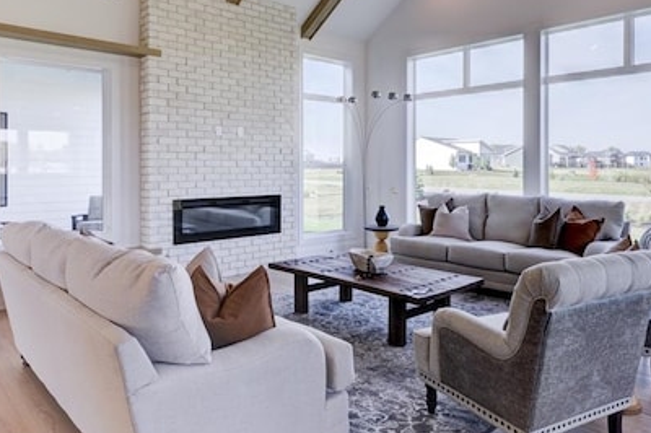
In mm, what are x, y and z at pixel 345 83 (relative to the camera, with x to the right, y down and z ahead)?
(304, -2004, 7411)

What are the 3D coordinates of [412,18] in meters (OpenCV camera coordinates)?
(1.22, -2.77, 6.83)

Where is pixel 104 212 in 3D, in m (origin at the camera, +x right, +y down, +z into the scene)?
(-2.26, -0.06, 5.16)

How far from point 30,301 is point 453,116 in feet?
18.3

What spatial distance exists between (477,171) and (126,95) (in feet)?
14.2

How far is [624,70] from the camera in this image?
5.14 m

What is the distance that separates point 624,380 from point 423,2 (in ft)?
18.6

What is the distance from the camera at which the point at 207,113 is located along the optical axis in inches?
219

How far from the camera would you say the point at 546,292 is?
194 cm

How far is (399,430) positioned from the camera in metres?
2.54

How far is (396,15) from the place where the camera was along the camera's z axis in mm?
7018

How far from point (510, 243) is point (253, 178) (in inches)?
117

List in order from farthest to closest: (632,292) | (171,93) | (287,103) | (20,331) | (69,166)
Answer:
(69,166), (287,103), (171,93), (20,331), (632,292)

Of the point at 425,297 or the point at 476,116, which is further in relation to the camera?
the point at 476,116

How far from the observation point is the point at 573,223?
4.73 m

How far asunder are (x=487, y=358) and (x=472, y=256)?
284 cm

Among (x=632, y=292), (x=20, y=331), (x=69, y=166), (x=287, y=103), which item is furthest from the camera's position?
(x=69, y=166)

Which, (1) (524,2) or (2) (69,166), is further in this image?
(2) (69,166)

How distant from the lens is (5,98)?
273 inches

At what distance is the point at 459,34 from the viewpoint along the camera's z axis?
6336 mm

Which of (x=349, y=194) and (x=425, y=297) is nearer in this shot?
(x=425, y=297)

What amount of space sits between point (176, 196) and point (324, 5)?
10.1 ft

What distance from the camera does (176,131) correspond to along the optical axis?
5.34 meters
